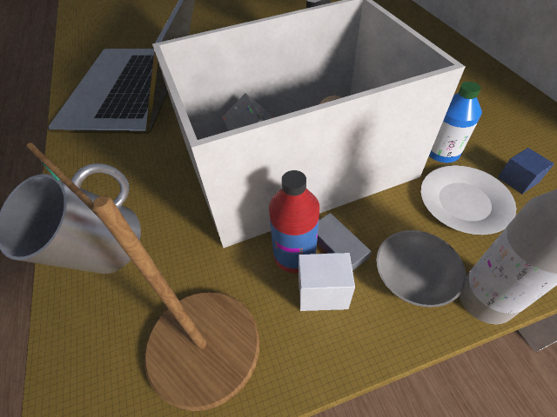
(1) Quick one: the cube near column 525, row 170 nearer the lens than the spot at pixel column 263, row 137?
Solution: no
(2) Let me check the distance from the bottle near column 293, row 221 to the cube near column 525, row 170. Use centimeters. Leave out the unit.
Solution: 42.9
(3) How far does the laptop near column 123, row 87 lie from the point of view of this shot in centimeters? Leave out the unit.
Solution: 84.7
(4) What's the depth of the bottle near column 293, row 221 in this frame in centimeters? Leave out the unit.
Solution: 44.0
